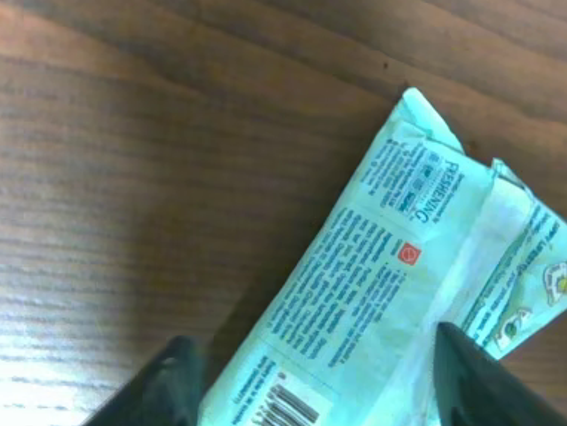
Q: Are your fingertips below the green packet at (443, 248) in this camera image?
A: yes
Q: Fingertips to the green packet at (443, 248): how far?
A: approx. 5.5 cm
